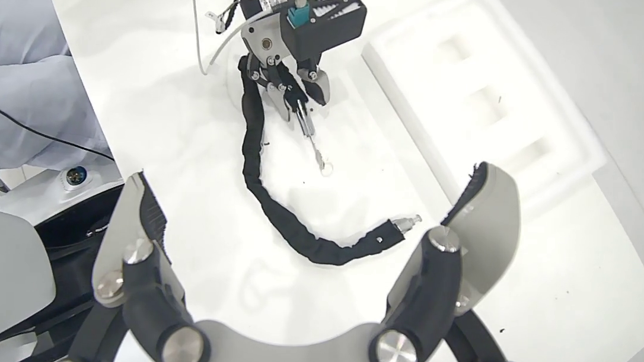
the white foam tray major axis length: 12 inches.
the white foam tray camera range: 15 inches.
